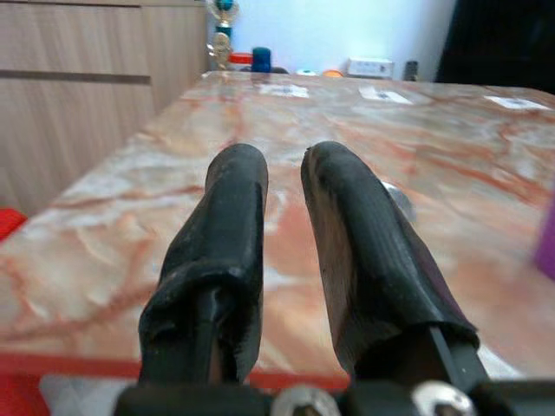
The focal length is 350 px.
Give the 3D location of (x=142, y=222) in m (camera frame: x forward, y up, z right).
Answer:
(0.298, -0.016, -0.115)

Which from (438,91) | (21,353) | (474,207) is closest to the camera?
(21,353)

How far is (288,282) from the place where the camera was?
239mm

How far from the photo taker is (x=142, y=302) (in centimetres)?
22.1

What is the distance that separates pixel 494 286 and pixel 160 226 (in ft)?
0.847

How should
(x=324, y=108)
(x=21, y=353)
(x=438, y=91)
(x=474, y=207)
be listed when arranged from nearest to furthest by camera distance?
(x=21, y=353) < (x=474, y=207) < (x=324, y=108) < (x=438, y=91)

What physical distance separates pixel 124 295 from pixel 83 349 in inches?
1.56

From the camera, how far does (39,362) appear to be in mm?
187

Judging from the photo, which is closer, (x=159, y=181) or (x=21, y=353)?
(x=21, y=353)

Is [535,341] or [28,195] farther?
[28,195]

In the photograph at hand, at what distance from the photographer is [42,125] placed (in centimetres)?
85.8

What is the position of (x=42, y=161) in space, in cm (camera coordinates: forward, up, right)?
(88.9, 10.7, -59.6)

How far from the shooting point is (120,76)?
0.822 metres

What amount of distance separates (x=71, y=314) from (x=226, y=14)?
1.202m

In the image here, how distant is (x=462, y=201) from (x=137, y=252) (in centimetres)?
31.4

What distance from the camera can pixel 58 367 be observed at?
187mm

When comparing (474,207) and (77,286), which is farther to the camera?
(474,207)

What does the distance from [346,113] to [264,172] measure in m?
0.598

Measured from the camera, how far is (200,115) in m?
0.592

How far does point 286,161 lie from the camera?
1.402 feet

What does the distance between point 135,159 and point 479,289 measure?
0.368 m

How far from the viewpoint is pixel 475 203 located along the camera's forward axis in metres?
0.358

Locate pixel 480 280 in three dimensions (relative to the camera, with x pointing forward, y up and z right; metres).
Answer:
(0.253, -0.055, 0.147)
